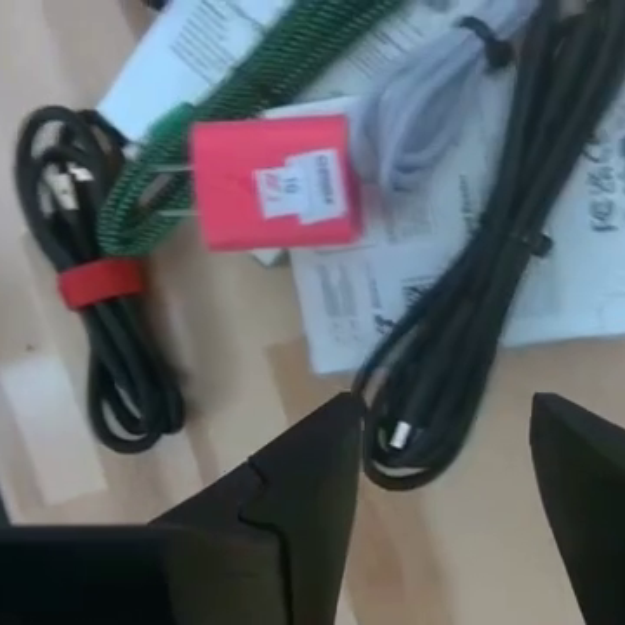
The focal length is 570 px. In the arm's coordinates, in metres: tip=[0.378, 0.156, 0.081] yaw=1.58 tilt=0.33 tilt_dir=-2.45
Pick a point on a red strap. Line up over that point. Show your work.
Red strap: at (108, 278)
Spot straight below the gripper: (470, 365)
Error right in the image ≈ -0.126 m
Error up in the image ≈ 0.022 m
Image right, in the arm's axes = (cos(yaw), sin(yaw)) = (cos(1.58), sin(1.58)) = (-0.009, 1.000)
Image up, in the arm's axes = (-sin(yaw), cos(yaw)) = (-1.000, -0.009)
Move = error right × image right + error up × image up = -0.126 × (-0.009, 1.000) + 0.022 × (-1.000, -0.009) = (-0.021, -0.126) m
Target = tip + move = (0.378, 0.156) + (-0.021, -0.126) = (0.357, 0.030) m
Distance to move = √((-0.021)² + (-0.126)²) = 0.128 m
Lined up before the move (within 0.02 m)? 0.128 ≥ 0.02, so no
